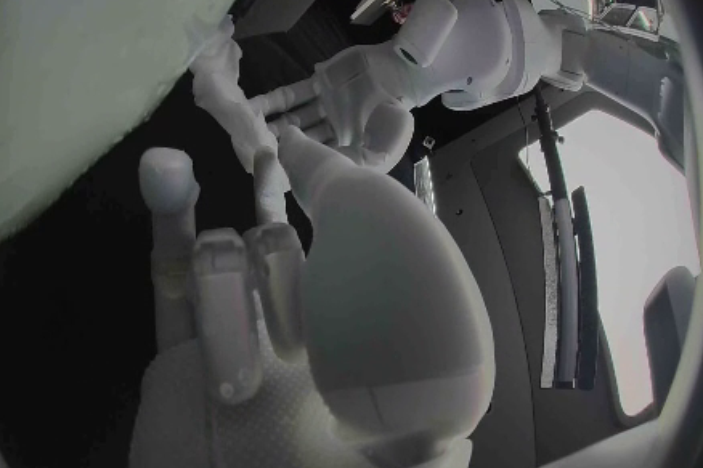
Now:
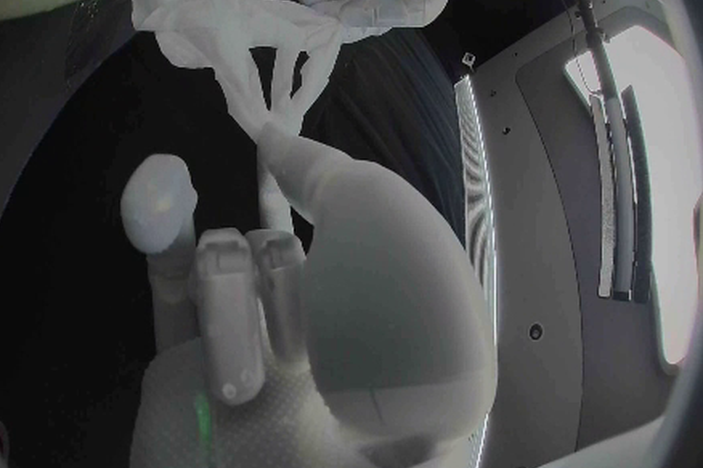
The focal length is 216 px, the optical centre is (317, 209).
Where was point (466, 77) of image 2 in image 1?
[425, 158]
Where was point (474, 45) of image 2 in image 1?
[434, 131]
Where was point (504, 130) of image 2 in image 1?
[458, 211]
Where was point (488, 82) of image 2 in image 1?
[445, 165]
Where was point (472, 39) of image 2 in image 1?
[434, 124]
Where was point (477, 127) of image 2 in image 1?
[432, 207]
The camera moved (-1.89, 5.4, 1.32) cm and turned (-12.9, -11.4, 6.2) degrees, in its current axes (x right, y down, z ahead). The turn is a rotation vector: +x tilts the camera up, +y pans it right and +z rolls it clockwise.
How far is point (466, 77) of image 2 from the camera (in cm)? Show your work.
In image 1: (425, 158)
Lens distortion: too large to triangulate
Estimated depth ≈ 229.8 cm
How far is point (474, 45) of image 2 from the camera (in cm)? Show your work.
In image 1: (434, 131)
Lens distortion: too large to triangulate
Estimated depth ≈ 198.1 cm
